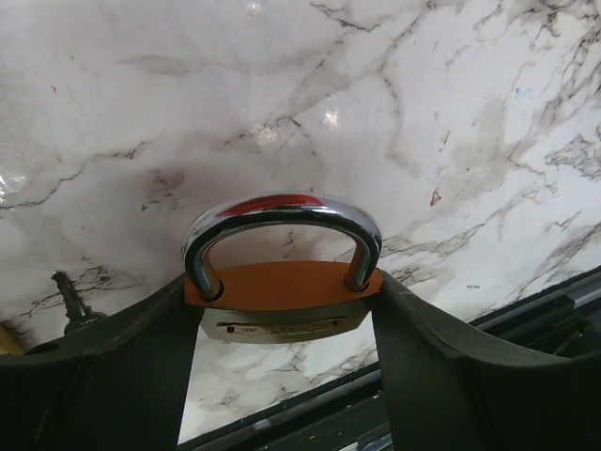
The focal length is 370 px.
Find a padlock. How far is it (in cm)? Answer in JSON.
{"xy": [286, 301], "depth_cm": 11.9}
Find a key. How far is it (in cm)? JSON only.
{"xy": [80, 315], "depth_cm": 13.8}
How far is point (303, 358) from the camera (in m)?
0.204
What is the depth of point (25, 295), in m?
0.128
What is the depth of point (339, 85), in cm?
14.0
